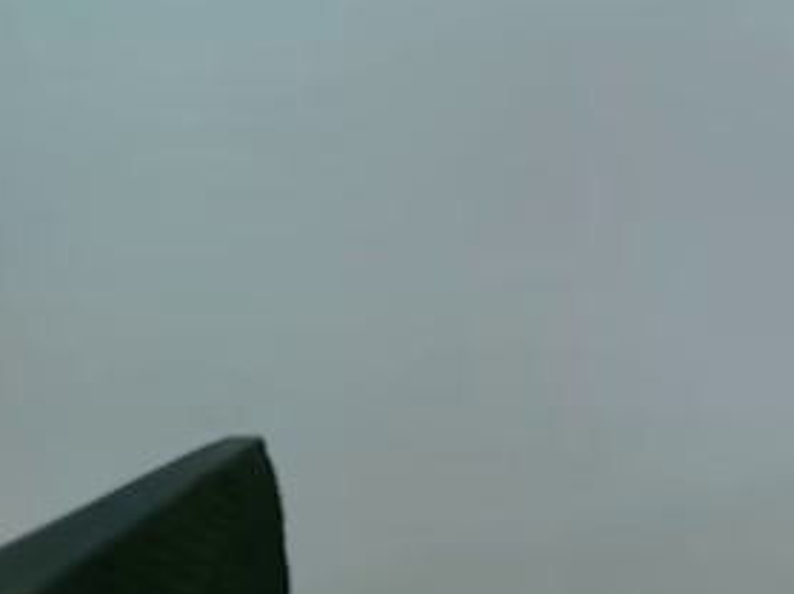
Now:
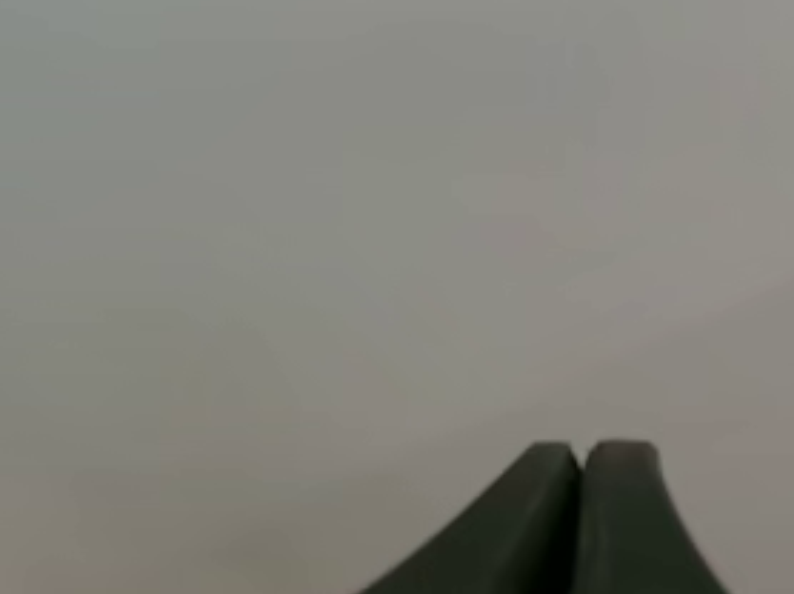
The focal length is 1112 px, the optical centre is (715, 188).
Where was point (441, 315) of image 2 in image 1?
[536, 413]
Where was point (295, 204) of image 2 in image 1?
[368, 250]
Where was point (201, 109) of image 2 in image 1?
[262, 118]
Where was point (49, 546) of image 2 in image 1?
hidden
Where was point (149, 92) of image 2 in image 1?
[203, 90]
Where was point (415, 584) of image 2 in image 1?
on the gripper
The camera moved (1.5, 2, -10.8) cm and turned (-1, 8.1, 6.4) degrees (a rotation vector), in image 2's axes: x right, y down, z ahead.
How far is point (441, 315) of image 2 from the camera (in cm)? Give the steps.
In image 1: (536, 413)
Lens distortion: small
Without the rotation = (536, 413) rotated by (1, -8.1, -6.4) degrees = (397, 428)
Shift in y = 428 − 315 = 113 px
Pixels from centre = 428 − 188 = 240 px
Depth = (focal length × move down − pixels from centre × move ahead) / shift = (1112 × 2 − 240 × (-10.8)) / 113 = (2224 − (-2592)) / 113 = 4816 / 113 = 42.6 cm
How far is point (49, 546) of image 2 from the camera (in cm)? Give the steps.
In image 1: hidden, so can't triangulate
Depth by eye ≈ 53.4 cm
